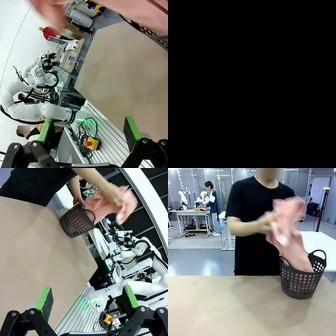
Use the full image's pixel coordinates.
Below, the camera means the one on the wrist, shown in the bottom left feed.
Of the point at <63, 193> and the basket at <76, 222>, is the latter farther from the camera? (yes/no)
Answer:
No.
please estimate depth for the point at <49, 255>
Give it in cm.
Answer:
60.5cm.
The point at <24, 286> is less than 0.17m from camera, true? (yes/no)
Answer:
No.
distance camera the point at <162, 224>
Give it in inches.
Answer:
141.5in.
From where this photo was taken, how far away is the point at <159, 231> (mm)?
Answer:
3730mm.
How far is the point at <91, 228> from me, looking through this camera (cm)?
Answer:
88.6cm.
